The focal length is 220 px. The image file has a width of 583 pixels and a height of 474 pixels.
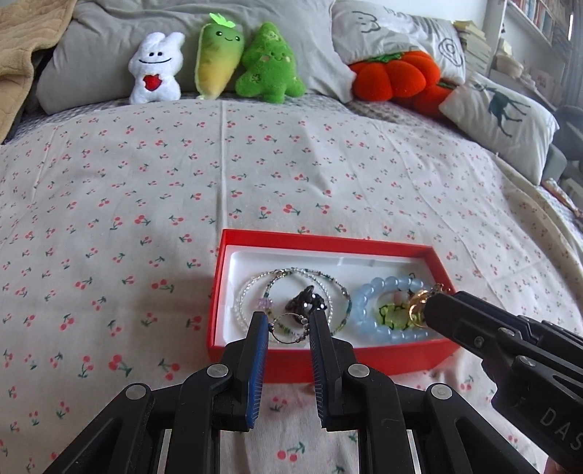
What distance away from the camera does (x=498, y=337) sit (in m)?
0.082

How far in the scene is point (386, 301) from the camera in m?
0.192

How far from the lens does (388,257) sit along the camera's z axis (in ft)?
0.721

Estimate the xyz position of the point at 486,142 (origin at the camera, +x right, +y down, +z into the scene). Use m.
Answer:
(0.591, -0.310, 0.610)

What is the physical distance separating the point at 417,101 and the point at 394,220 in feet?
2.198

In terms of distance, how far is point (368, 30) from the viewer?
690 mm

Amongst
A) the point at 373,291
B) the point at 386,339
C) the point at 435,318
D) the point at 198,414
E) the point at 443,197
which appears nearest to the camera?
the point at 198,414

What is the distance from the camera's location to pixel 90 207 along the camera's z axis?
0.247 meters

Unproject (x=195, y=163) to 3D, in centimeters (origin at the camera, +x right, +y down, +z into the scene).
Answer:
(-12.9, -10.9, 33.3)

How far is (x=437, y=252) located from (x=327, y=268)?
0.172 metres

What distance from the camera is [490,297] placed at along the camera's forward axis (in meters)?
0.251

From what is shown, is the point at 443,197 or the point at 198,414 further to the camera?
the point at 443,197

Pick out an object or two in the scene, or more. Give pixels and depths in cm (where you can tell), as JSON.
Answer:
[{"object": "orange pumpkin cushion", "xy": [395, 78], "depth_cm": 66.0}, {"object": "red box", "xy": [364, 245], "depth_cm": 21.2}, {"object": "deer-print pillow", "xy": [507, 113]}, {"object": "thin beaded ring", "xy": [288, 329]}, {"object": "blue bead bracelet", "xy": [368, 317]}]

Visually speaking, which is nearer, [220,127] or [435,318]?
[435,318]

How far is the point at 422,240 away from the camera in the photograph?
303 mm

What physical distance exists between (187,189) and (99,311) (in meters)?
0.175

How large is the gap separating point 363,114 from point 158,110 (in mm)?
572

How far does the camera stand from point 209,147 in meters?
0.350
